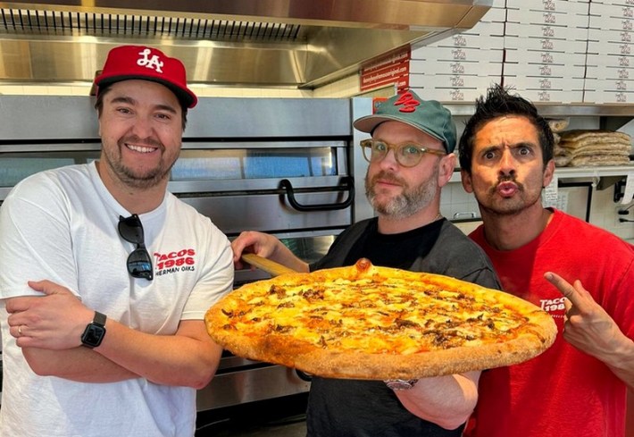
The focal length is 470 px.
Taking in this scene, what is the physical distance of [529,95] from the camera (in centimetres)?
280

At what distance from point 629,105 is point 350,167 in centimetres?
215

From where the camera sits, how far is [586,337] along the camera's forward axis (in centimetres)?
116

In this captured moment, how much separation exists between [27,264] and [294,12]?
1.21 metres

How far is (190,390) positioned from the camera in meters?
1.48

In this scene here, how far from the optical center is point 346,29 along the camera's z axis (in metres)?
2.39

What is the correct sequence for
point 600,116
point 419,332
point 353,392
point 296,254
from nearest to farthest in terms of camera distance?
point 419,332 < point 353,392 < point 296,254 < point 600,116

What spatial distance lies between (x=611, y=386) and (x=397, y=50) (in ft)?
5.41

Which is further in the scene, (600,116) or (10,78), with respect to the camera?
(600,116)

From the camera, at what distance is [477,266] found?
49.3 inches

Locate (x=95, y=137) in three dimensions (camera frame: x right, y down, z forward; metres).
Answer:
(-0.82, -0.30, 1.74)

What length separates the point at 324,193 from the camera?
6.79 ft

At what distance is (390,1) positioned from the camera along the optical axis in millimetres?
1738

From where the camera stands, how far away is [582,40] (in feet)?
9.43

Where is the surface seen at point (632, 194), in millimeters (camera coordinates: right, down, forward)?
(2260, -173, 3365)

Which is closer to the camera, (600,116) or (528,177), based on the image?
(528,177)

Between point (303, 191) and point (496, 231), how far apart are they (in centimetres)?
85

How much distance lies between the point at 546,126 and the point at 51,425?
1672 millimetres

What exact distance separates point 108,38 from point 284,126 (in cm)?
120

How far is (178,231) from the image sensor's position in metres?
1.46

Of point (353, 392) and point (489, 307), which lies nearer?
point (489, 307)

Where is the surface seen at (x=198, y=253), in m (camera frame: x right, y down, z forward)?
(-0.37, 0.11, 1.46)

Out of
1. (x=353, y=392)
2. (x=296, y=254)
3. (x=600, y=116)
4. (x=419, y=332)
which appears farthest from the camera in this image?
(x=600, y=116)
